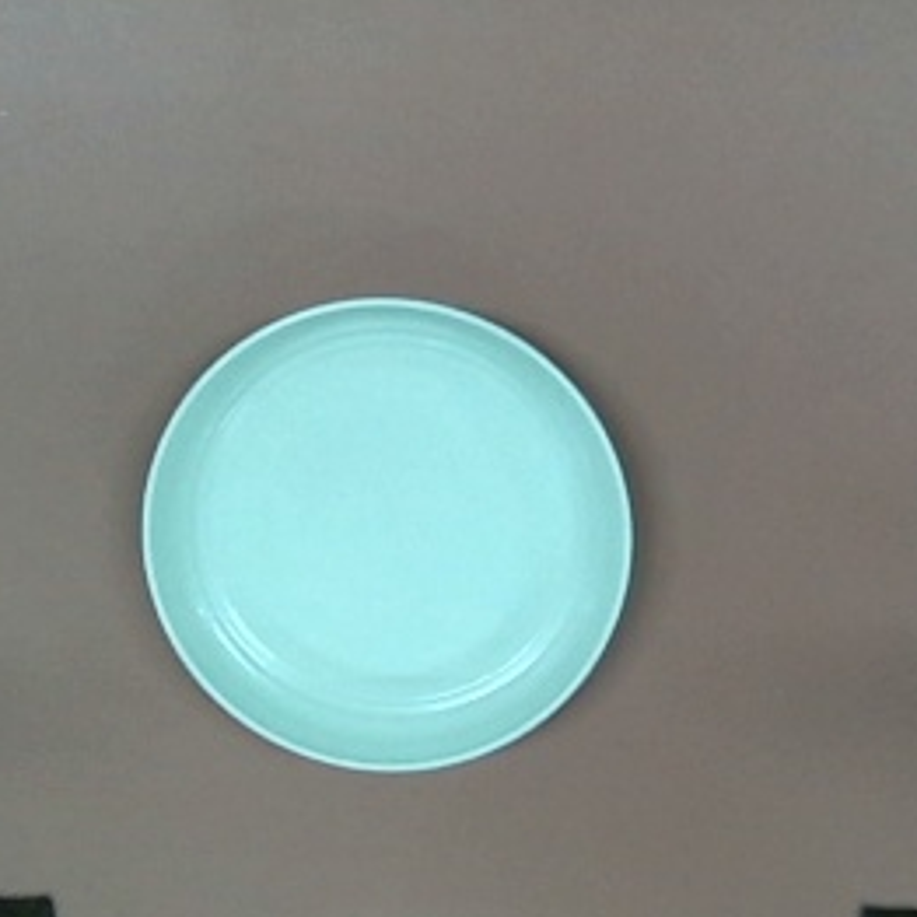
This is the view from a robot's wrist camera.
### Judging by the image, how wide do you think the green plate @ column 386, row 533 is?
20.0 cm.

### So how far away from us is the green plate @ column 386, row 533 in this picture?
57.0 cm.

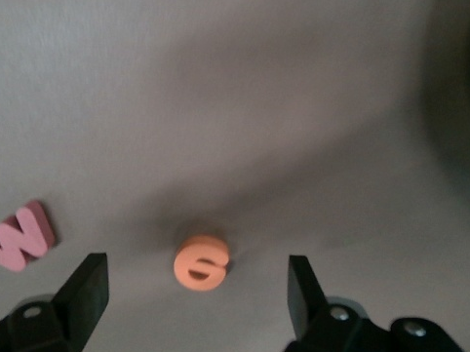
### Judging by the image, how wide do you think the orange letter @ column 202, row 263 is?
2.6 cm.

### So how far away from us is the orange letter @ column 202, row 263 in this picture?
18.1 cm.

